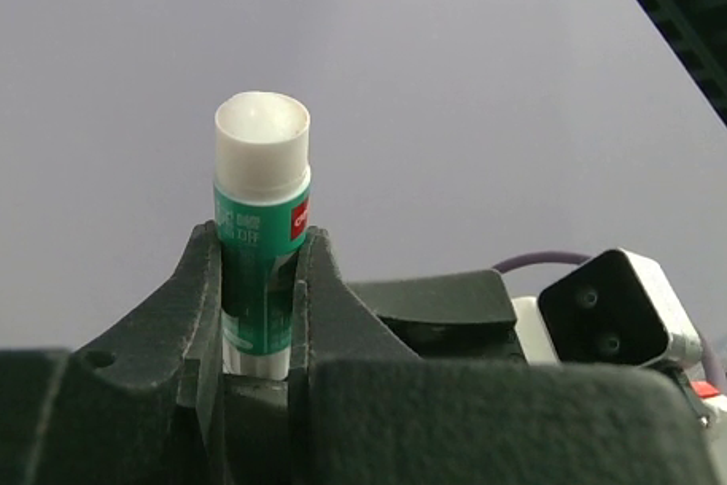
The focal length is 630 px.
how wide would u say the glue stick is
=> 1.8 cm
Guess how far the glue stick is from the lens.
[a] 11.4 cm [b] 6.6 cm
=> a
